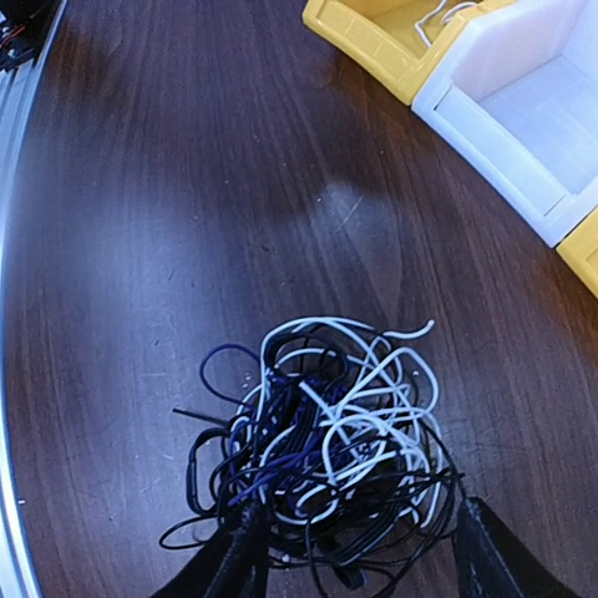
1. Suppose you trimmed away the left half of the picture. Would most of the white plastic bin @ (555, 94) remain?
yes
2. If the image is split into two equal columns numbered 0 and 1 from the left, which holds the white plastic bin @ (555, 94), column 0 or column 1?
column 1
